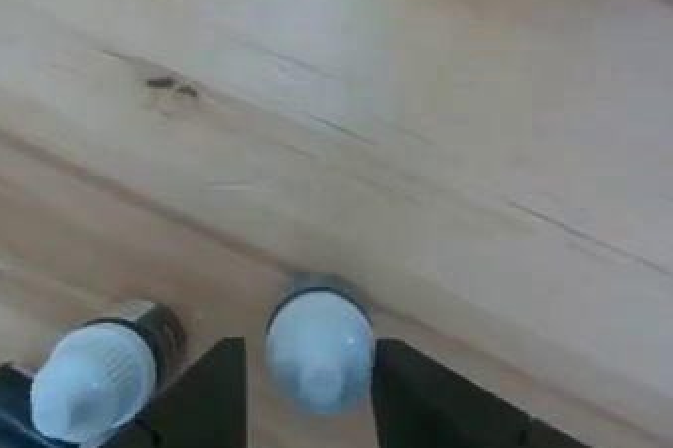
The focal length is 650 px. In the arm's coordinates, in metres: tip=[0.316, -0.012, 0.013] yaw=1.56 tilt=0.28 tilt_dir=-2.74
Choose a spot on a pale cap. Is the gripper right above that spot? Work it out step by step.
Pale cap: pixel (318, 320)
Where the gripper would land: (310, 362)
Gap right in the picture ≈ 0.002 m
Gap up in the picture ≈ 0.007 m
Picture right, in the arm's axes = (cos(yaw), sin(yaw)) = (cos(1.56), sin(1.56)) = (0.011, 1.000)
Picture up, in the arm's axes = (-sin(yaw), cos(yaw)) = (-1.000, 0.011)
Move = gap right × picture right + gap up × picture up = 0.002 × (0.011, 1.000) + 0.007 × (-1.000, 0.011) = (-0.007, 0.002) m
Goal = tip + move = (0.316, -0.012) + (-0.007, 0.002) = (0.309, -0.010) m
Length of the move = √((-0.007)² + 0.002²) = 0.007 m
Lined up (within 0.02 m)? 0.007 < 0.02, so yes
